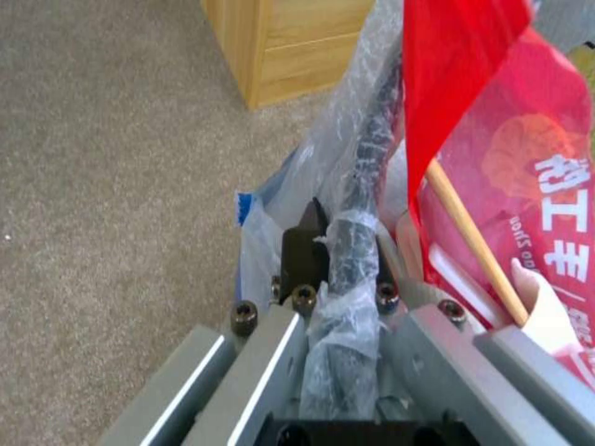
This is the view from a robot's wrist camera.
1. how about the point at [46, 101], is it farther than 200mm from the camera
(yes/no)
yes
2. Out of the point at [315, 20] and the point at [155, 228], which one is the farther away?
the point at [315, 20]
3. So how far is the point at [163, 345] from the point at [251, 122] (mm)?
306mm
